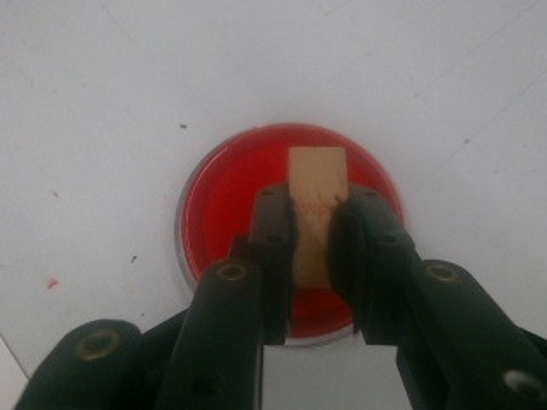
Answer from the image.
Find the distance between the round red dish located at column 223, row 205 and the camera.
12.9 cm.
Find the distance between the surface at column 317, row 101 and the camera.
16.0 cm.
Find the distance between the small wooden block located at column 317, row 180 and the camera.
9.7 cm.
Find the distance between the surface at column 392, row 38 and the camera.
17.5 cm.
